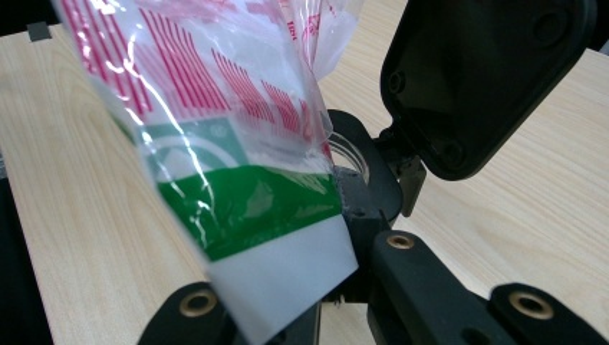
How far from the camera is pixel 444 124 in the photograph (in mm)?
124

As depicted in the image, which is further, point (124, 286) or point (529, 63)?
point (124, 286)

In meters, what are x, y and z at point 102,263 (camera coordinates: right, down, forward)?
(-0.126, 0.057, 0.193)

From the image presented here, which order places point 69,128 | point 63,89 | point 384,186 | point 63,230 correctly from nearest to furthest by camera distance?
point 384,186
point 63,230
point 69,128
point 63,89

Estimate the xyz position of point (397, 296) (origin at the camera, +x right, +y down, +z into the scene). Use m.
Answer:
(0.018, 0.024, 0.061)

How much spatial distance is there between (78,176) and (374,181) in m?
0.228

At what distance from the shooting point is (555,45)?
0.083 m

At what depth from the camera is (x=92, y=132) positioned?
26.8 centimetres

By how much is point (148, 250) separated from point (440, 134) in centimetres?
18.4

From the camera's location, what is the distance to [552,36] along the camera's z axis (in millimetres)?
84

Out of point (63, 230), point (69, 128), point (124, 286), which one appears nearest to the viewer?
point (124, 286)

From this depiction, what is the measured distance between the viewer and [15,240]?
0.264m

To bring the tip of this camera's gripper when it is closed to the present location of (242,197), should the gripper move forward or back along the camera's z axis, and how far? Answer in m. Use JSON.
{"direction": "back", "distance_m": 0.056}

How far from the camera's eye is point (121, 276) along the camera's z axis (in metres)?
0.188

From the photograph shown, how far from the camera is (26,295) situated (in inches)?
9.42

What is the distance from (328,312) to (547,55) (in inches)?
6.16

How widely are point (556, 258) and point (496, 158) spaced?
0.090m

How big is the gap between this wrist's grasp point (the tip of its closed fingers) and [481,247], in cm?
15.3

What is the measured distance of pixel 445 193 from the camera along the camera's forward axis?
237 mm

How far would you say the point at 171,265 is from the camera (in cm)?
19.4

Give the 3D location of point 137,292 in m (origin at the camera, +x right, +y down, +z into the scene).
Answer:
(-0.098, 0.071, 0.183)

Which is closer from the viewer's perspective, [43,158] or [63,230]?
[63,230]

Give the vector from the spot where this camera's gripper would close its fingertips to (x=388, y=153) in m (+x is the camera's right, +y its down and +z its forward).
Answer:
(0.032, -0.016, 0.037)

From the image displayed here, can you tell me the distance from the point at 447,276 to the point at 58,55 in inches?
17.39

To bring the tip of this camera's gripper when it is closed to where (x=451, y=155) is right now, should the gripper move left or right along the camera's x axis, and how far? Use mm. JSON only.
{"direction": "right", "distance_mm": 49}

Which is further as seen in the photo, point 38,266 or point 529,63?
point 38,266

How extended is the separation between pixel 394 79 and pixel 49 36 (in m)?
0.427
